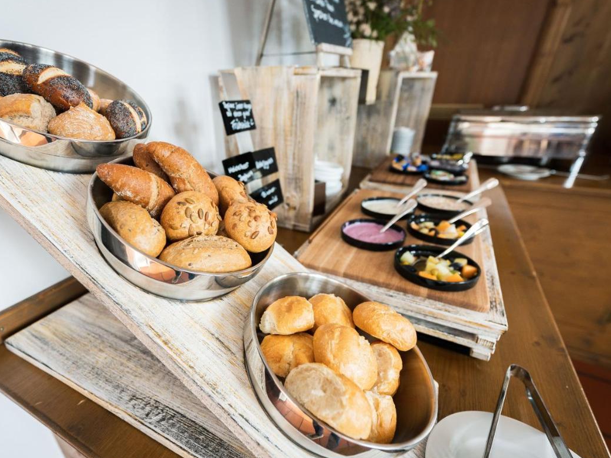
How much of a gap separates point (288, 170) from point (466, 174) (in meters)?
1.28

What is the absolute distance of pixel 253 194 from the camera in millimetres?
1033

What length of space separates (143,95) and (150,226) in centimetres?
62

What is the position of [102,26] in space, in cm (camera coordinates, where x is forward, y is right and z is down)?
(74, -50, -50)

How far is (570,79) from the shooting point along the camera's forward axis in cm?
309

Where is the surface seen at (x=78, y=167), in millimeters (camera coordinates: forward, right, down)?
(551, -418, -113)

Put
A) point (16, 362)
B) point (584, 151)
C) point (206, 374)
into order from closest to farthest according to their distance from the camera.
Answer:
point (206, 374) < point (16, 362) < point (584, 151)

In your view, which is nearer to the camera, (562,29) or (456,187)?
(456,187)

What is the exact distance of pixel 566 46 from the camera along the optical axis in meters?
3.05

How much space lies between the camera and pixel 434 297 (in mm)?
812

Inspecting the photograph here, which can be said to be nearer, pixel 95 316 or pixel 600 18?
pixel 95 316

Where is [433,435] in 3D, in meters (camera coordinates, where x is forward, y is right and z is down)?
(0.53, 0.21, 0.34)

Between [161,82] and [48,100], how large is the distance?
477 millimetres

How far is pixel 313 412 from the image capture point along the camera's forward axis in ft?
1.27

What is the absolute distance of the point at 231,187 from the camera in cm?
64

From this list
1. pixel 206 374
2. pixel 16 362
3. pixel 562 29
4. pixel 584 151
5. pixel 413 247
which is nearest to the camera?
pixel 206 374

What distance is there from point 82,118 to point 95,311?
0.49 meters

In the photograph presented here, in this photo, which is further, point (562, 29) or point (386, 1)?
point (562, 29)

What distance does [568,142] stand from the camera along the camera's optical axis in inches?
96.7

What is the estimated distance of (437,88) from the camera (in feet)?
11.9

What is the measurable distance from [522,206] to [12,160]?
3.10 m

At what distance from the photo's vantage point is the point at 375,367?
0.48m

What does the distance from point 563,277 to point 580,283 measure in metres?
0.10
